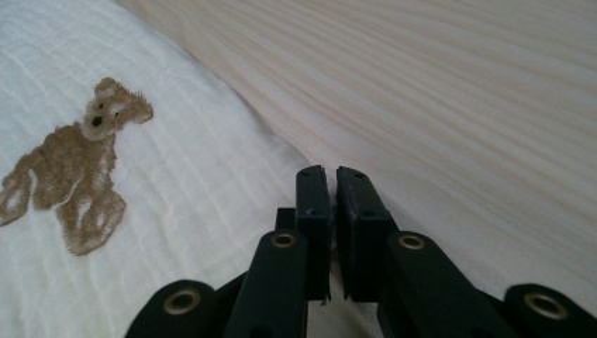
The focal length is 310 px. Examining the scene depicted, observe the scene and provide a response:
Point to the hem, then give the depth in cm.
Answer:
(211,183), 12.6 cm

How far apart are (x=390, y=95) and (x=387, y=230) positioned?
0.276 feet

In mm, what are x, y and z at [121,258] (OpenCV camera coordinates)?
(-66, 34, 115)

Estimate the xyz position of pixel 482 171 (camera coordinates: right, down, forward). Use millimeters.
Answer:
(70, 1, 116)

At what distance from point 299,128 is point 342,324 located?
0.081 metres

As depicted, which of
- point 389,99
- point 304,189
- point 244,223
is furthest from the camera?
point 389,99

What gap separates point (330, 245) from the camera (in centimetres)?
7.5

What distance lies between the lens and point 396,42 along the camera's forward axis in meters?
0.154

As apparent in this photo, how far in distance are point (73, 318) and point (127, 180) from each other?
54mm

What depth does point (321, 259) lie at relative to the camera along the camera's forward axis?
75mm

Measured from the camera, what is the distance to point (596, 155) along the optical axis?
4.50 inches

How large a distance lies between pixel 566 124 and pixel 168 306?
0.503ft

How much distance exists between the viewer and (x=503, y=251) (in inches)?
3.99

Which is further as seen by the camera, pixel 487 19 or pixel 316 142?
pixel 487 19

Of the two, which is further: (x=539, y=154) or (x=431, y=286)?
(x=539, y=154)

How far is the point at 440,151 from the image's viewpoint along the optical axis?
0.401 feet

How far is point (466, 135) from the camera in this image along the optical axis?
0.407 feet

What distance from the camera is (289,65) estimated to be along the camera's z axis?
15.4cm
